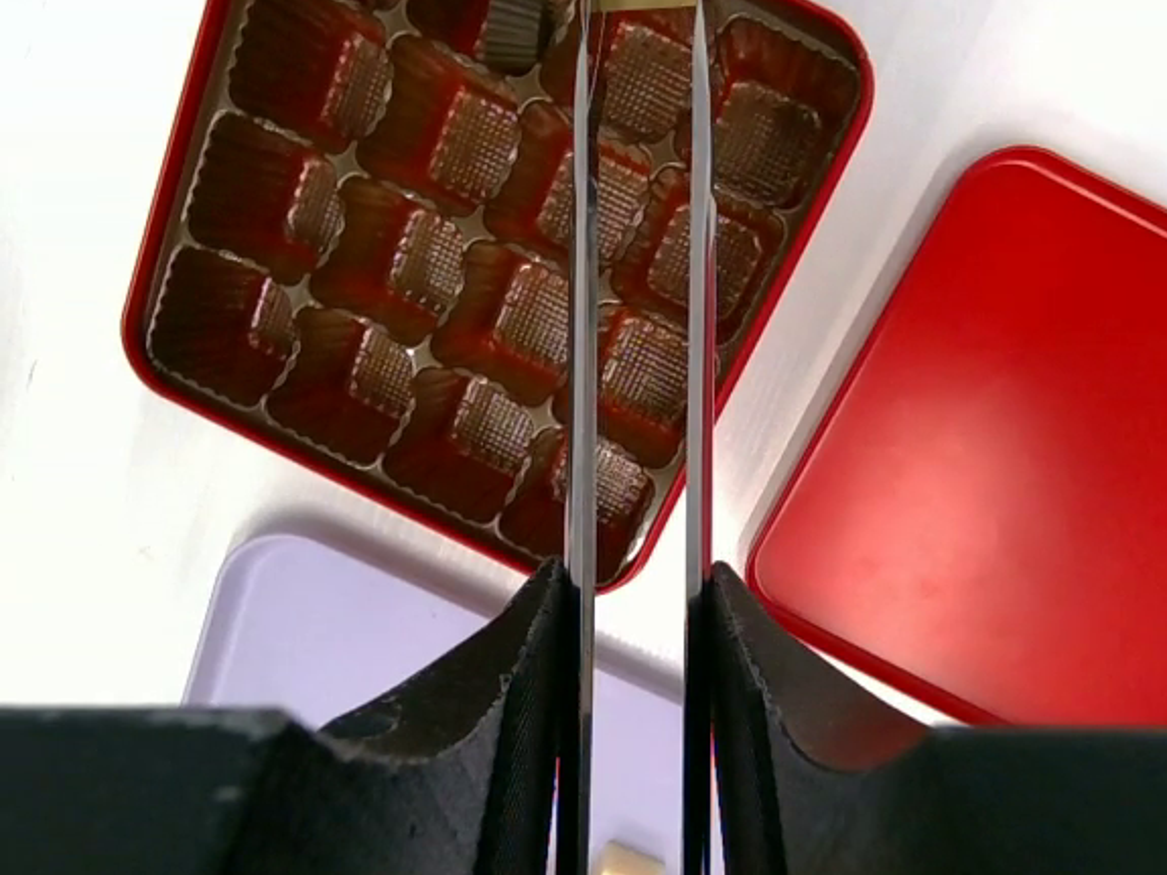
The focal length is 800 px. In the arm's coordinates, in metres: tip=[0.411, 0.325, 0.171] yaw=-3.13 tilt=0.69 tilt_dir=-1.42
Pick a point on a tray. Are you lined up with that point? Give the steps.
Tray: at (1036, 520)
Where the gripper would land if it went straight down: (680, 480)
Error right in the picture ≈ 0.125 m
Error up in the picture ≈ -0.021 m
Picture right, in the arm's axes = (cos(yaw), sin(yaw)) = (cos(-3.13), sin(-3.13)) = (-1.000, -0.012)
Picture up, in the arm's axes = (-sin(yaw), cos(yaw)) = (0.012, -1.000)
Move = error right · picture right + error up · picture up = 0.125 · (-1.000, -0.012) + (-0.021) · (0.012, -1.000) = (-0.125, 0.019) m
Target = tip + move = (0.411, 0.325) + (-0.125, 0.019) = (0.286, 0.344) m
Length of the move = √((-0.125)² + 0.019²) = 0.126 m
Lined up (within 0.02 m)? 0.126 ≥ 0.02, so no
